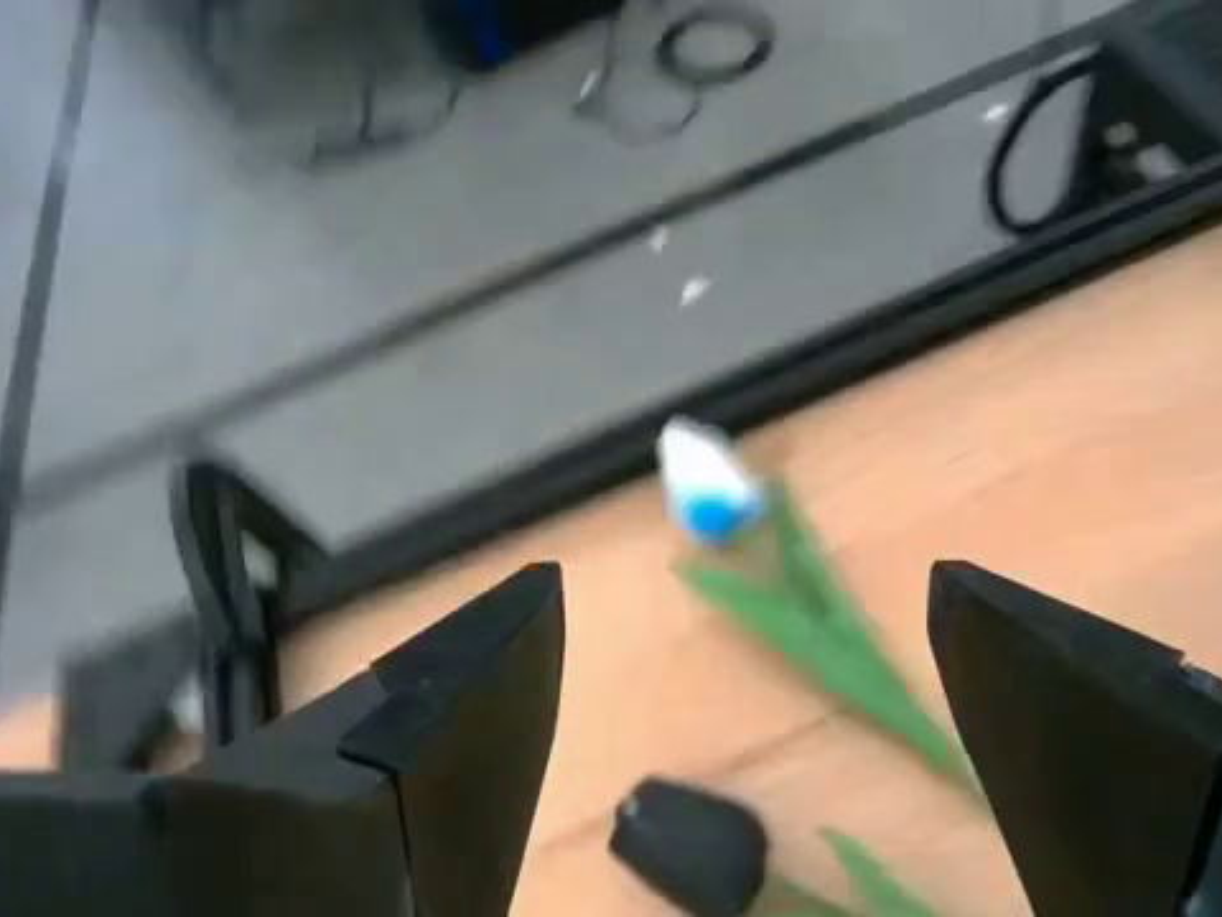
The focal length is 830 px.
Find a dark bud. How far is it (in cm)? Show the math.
Pixel: (688, 839)
Opposite edges: (618, 823), (761, 875)
Span in the image = √((761 − 618)² + (875 − 823)²) = 152 px
Real span ≈ 4.5 cm
Depth = focal length × real span ÷ span in the image = 830 × 4.5 ÷ 152 = 24.6 cm
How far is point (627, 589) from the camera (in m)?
0.320
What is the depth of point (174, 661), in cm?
32.2
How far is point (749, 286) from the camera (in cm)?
160.7
